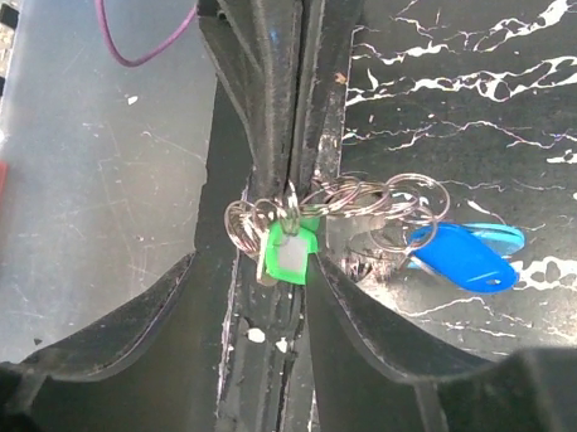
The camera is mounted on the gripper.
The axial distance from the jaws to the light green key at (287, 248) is 13 mm.
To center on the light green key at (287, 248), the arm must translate right.
